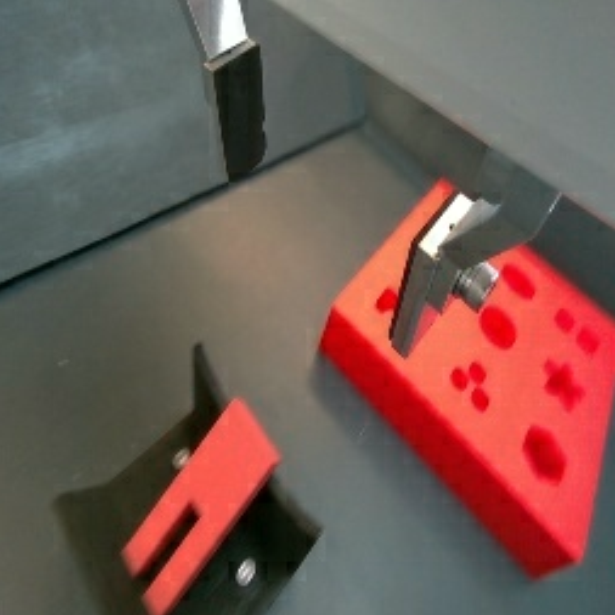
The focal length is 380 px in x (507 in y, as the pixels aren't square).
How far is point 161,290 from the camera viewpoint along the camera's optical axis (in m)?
0.356

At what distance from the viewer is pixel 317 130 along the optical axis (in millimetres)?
531

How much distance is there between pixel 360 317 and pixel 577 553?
0.200 m

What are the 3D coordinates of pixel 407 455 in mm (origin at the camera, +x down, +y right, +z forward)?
(98, 87, 334)

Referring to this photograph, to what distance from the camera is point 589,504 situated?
0.293 metres

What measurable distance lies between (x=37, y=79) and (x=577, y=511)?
0.517 metres

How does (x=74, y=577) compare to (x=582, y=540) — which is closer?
(x=74, y=577)

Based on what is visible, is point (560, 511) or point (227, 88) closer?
point (227, 88)

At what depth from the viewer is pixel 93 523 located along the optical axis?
230 mm

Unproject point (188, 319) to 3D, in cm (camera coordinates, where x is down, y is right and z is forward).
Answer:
(0.8, -11.0, 34.7)

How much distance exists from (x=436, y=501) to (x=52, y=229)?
0.382m

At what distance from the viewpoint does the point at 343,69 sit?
0.564m

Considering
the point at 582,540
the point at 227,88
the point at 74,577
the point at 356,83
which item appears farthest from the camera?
the point at 356,83

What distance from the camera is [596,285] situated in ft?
1.490

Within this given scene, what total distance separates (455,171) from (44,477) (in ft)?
1.723

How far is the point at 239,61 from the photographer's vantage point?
13.8cm

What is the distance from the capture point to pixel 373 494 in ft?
1.015

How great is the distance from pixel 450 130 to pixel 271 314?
0.335 m

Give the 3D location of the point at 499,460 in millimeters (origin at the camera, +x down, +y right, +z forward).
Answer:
(88, 147, 292)

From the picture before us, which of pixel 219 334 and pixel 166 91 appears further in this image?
pixel 166 91

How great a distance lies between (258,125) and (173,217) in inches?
10.90

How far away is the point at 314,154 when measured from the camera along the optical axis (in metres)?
0.521

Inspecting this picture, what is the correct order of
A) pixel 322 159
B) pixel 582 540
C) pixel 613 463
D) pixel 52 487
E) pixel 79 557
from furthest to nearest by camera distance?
pixel 322 159, pixel 613 463, pixel 582 540, pixel 52 487, pixel 79 557
